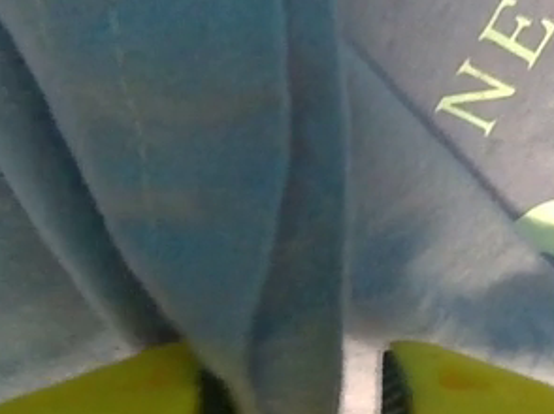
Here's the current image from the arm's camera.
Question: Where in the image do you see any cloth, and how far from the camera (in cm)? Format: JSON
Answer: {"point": [255, 279], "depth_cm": 9}

